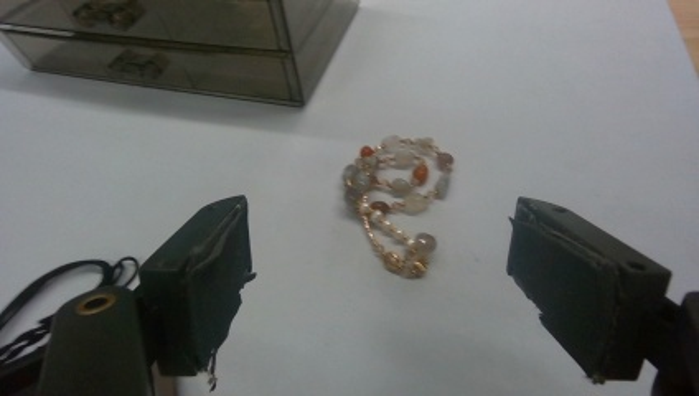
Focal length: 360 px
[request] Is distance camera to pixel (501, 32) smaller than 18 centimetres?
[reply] No.
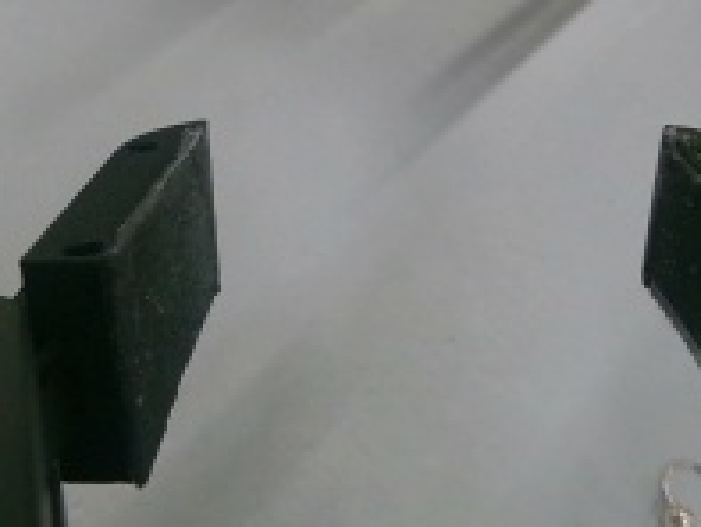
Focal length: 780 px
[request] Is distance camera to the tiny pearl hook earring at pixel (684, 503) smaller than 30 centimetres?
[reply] Yes.
